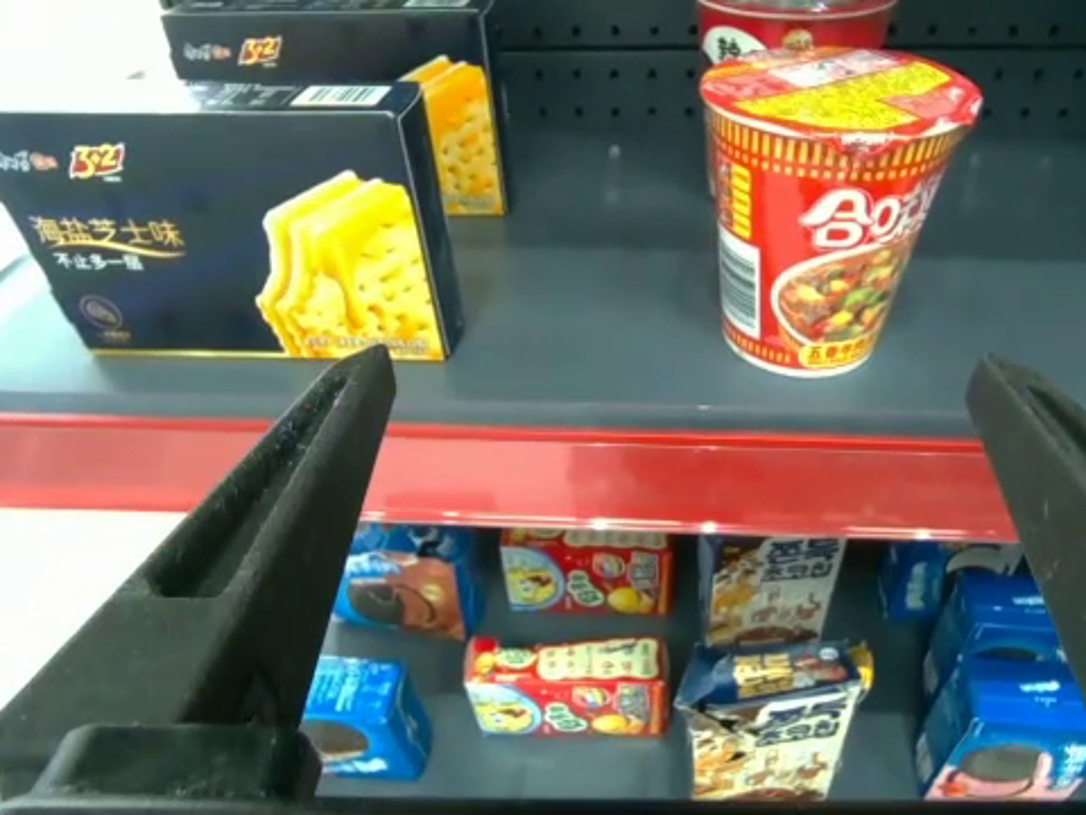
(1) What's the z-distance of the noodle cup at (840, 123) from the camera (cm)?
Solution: Approx. 22.7 cm.
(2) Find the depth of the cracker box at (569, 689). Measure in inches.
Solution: Approx. 22.1 in.
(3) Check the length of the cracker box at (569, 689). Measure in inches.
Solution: Approx. 6.0 in.
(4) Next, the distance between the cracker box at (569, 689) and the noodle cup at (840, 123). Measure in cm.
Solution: Approx. 46.0 cm.
